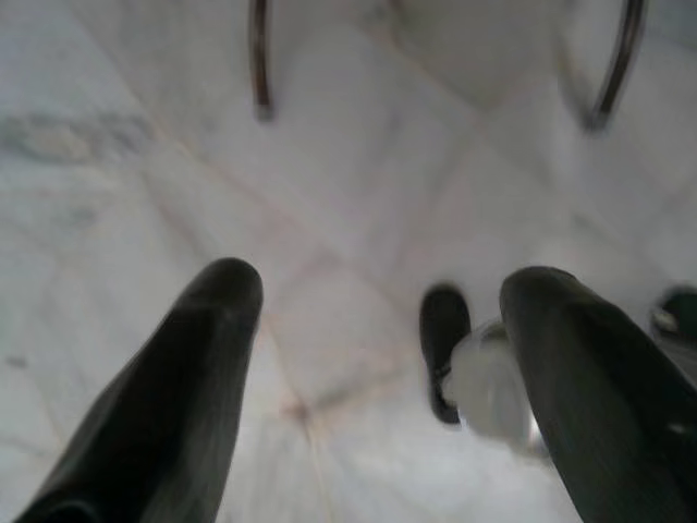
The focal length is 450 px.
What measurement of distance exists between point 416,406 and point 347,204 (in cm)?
30.3

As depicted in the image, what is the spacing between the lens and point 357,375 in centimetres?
63.5

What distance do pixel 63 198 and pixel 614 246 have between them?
81.4cm

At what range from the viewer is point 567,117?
61.9 centimetres

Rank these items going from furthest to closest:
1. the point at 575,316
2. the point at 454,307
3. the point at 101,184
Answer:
the point at 101,184
the point at 454,307
the point at 575,316

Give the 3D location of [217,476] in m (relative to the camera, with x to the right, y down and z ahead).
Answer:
(-0.022, 0.035, 0.073)

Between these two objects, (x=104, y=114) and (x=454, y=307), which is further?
(x=104, y=114)

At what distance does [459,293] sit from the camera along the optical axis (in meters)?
0.622

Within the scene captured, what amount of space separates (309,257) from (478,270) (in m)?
0.238

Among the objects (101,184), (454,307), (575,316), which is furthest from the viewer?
(101,184)

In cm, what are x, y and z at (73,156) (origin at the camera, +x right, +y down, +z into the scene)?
(-43.0, -16.2, 68.1)

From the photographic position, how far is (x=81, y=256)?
2.190 feet

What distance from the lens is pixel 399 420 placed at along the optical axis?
0.631 m

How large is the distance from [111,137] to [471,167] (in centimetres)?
54.0

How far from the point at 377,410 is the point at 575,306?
1.937 ft

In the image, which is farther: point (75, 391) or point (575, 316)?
point (75, 391)

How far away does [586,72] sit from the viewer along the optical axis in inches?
24.27

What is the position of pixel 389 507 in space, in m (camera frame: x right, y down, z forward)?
(0.053, 0.353, 0.635)

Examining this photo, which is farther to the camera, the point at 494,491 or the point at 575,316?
the point at 494,491

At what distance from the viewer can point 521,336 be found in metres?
0.092

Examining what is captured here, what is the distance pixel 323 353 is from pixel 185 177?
32.8 cm

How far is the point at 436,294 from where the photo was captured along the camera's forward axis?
616 millimetres

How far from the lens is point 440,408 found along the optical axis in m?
0.609
